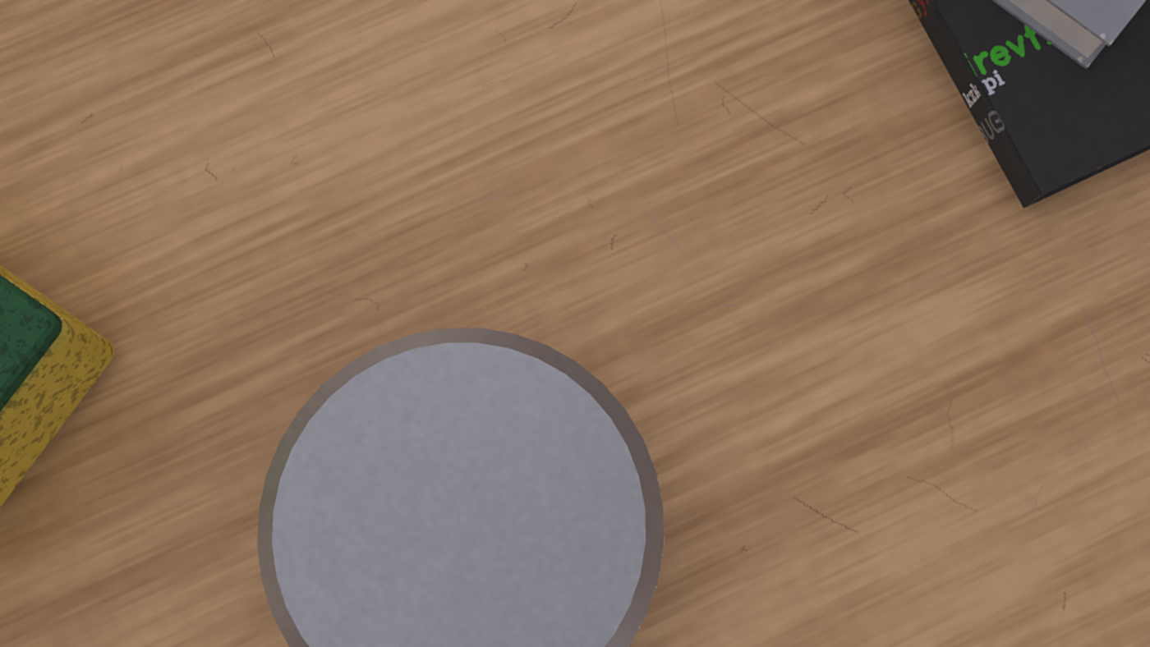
Question: Can you tell how far the can seen at x=461, y=502 is from the camera? Round it. Answer in a sentence.
Answer: From where the picture was taken, the can seen at x=461, y=502 is about 27 centimeters away.

Question: What depth would a depth sensor at the camera report for the spot at x=261, y=458? Round it. Answer in a sentence.
Answer: The distance between the lens and the spot at x=261, y=458 is 31 centimeters.

Question: Estimate, in the real 3D scene, the distance from the spot at x=1077, y=105 to the can seen at x=461, y=502. Round it. Answer in a sentence.
Answer: The estimated distance from the can seen at x=461, y=502 to the spot at x=1077, y=105 is 17 centimeters.

Question: Please verify whether the lens is less than 20 centimeters from the spot at x=23, y=273.
Answer: No

